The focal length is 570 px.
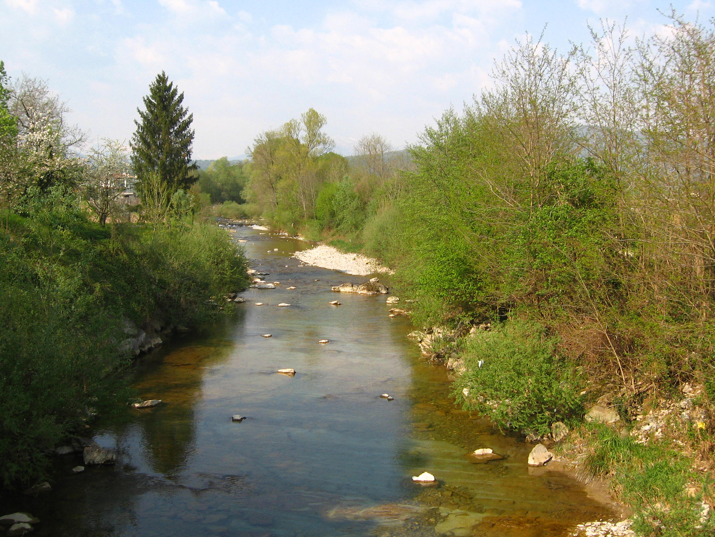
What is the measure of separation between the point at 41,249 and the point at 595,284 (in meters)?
14.4

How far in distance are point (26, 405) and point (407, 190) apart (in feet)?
97.0

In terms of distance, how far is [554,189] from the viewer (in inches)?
557

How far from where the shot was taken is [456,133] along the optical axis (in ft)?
74.1

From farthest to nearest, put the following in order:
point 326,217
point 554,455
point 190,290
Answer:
point 326,217 > point 190,290 > point 554,455

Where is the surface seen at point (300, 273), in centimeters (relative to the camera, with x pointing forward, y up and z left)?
(3824, -34, 386)

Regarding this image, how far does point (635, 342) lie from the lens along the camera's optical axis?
1144 centimetres

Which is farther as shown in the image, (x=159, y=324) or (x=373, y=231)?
(x=373, y=231)

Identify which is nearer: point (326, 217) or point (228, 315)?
point (228, 315)

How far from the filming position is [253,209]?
79017 millimetres

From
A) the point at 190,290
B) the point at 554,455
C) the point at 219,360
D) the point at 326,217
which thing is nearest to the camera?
the point at 554,455

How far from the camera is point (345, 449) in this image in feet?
39.4

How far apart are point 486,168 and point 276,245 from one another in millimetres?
39730

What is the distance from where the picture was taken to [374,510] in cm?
949

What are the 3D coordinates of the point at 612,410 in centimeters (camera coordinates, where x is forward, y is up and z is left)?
(1153, -285, -512)

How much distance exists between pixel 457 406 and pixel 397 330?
8.40 meters

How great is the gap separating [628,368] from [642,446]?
182 cm

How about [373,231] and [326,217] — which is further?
[326,217]

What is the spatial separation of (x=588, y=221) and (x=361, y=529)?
26.7ft

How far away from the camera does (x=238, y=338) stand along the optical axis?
21.8 m

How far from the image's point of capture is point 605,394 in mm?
12044

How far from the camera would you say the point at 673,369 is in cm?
1058

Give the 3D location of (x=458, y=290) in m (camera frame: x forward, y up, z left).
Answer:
(17.27, -0.66, -3.05)
